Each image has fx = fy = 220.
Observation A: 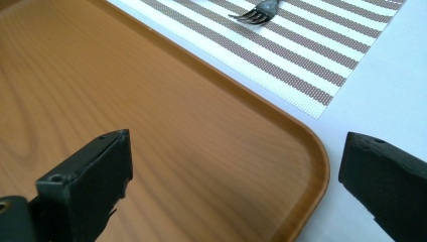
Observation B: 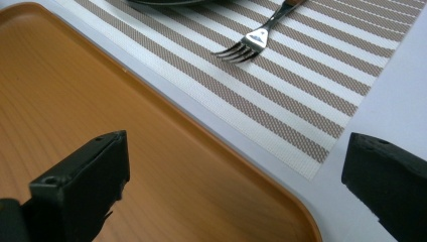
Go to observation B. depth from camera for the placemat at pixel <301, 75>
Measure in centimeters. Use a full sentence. Looking through the camera, the placemat at pixel <301, 75> is about 18.2 centimeters away.
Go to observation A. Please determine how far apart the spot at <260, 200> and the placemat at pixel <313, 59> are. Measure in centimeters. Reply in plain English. Straight-line distance, the spot at <260, 200> to the placemat at pixel <313, 59>: 13.1 centimeters.
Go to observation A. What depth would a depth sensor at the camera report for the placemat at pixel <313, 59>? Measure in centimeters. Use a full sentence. The estimated depth of the placemat at pixel <313, 59> from the camera is 19.0 centimeters.
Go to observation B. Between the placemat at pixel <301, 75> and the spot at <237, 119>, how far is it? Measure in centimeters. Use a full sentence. The 3D distance between the spot at <237, 119> and the placemat at pixel <301, 75> comes to 6.7 centimeters.
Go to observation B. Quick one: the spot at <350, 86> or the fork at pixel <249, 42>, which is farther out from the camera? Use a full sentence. Ranking the fork at pixel <249, 42> and the spot at <350, 86> by depth, the farther comes out as the fork at pixel <249, 42>.
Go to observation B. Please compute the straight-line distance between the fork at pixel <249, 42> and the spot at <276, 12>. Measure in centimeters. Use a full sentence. The real-world distance between the fork at pixel <249, 42> and the spot at <276, 12> is approximately 4.7 centimeters.
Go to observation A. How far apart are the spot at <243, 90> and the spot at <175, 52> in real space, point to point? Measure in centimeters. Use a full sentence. The 3D distance between the spot at <243, 90> and the spot at <175, 52> comes to 7.4 centimeters.
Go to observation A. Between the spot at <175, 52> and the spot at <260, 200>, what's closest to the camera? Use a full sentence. Comparing the spot at <175, 52> with the spot at <260, 200>, the nearer to the camera is the spot at <260, 200>.
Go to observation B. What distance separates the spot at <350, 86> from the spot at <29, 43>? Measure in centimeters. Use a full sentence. In the real scene, the spot at <350, 86> and the spot at <29, 43> are separated by 31.4 centimeters, point to point.
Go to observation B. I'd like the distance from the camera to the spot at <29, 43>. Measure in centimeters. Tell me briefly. The camera depth at the spot at <29, 43> is 23.0 centimeters.
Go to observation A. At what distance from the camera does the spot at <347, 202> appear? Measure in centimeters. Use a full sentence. Seen from the camera, the spot at <347, 202> lies at a depth of 13.2 centimeters.
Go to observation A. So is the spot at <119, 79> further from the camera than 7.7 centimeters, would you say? yes
